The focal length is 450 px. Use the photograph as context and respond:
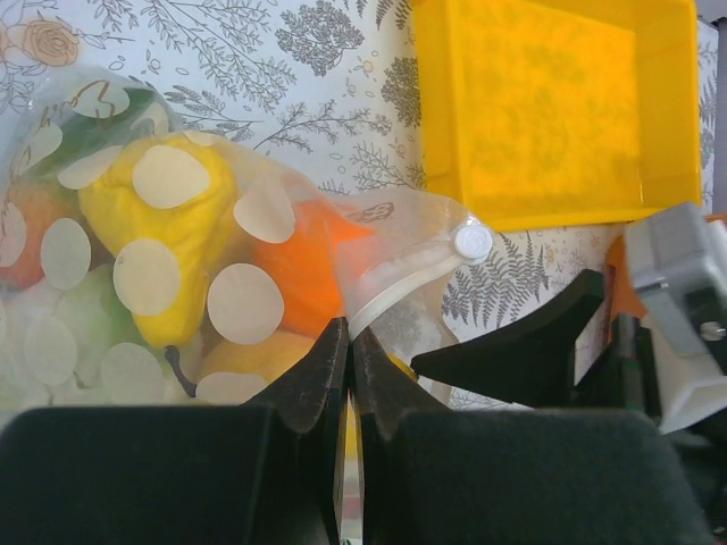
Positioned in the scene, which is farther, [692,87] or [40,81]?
[692,87]

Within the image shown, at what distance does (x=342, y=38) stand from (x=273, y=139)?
105 millimetres

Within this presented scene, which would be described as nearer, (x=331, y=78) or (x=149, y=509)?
(x=149, y=509)

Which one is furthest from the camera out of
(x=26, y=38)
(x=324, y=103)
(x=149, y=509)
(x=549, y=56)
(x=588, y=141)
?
(x=588, y=141)

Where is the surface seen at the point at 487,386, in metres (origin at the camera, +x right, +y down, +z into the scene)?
(0.079, 0.065, 0.262)

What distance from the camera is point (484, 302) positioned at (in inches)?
17.04

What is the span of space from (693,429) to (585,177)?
1.270ft

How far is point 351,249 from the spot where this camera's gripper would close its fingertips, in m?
0.03

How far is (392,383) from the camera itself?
0.09 meters

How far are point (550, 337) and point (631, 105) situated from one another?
1.521 ft

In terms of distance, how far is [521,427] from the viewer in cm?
3.3

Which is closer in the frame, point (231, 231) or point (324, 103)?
point (231, 231)

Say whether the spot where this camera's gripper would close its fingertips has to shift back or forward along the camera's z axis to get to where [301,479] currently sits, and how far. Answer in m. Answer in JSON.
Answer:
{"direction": "back", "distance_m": 0.100}

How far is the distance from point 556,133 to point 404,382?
47.0 cm

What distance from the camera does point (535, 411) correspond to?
0.108 ft

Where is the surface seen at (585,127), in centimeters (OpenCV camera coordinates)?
(26.2, -16.9, 50.0)

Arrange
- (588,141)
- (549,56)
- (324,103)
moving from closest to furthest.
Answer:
(324,103)
(549,56)
(588,141)

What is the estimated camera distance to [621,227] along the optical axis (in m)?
0.54

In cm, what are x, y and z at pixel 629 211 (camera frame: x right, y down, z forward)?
(27.6, -6.5, 44.3)

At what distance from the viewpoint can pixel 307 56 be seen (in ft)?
1.11

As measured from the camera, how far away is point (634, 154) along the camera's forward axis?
548 mm

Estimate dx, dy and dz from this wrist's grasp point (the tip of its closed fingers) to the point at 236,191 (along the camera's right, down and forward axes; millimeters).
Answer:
(-45, -51, 25)

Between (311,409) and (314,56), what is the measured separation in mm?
328

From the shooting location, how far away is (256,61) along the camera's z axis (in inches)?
12.56

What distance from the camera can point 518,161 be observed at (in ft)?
1.47

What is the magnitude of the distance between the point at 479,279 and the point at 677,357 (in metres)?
0.27

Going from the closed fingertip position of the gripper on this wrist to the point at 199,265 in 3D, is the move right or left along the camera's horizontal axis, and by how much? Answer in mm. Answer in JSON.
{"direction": "left", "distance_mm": 57}
